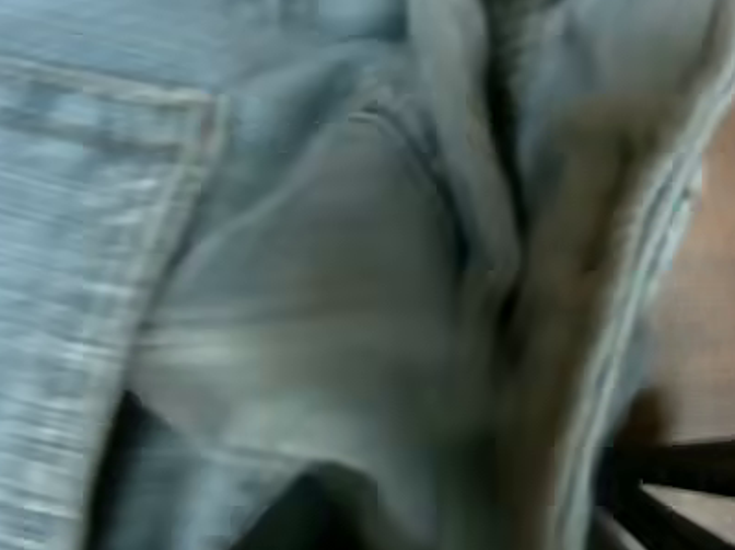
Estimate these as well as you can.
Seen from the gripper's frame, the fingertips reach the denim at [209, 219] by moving 3 inches to the left, 0 inches up and 3 inches forward.
